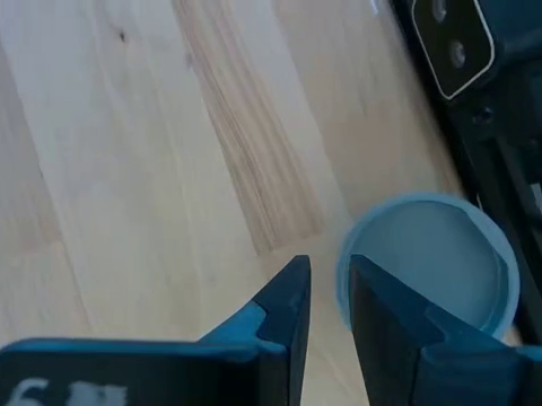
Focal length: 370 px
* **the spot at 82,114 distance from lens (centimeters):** 19.5
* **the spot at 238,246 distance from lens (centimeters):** 17.6
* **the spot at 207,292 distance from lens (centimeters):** 17.8
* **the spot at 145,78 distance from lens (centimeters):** 18.9
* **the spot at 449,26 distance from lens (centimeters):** 12.4
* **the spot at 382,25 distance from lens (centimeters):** 16.7
